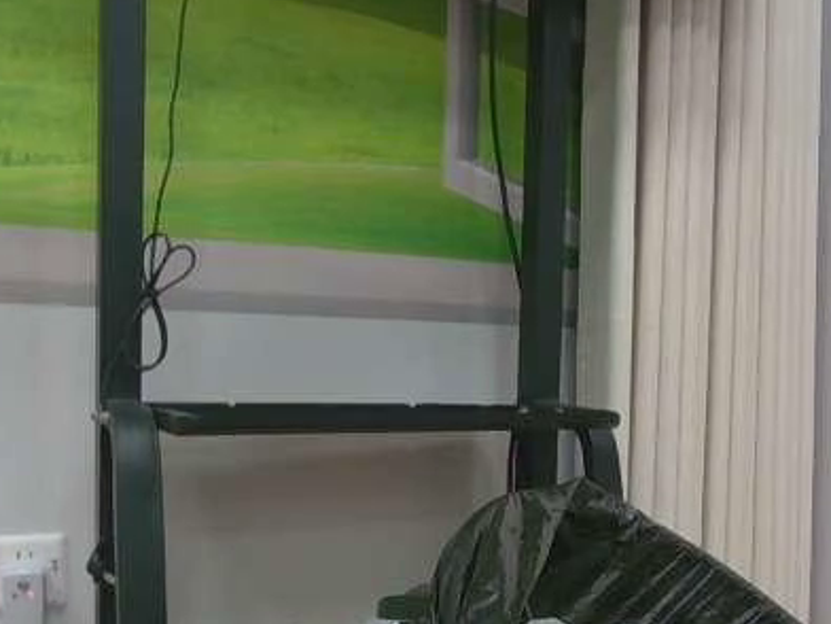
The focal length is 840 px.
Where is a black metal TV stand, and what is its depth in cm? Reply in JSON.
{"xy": [130, 561], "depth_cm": 72.1}
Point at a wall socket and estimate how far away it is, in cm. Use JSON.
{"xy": [3, 550], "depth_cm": 92.8}
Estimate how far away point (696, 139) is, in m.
1.123
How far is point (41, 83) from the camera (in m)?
0.918
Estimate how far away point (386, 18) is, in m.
1.081
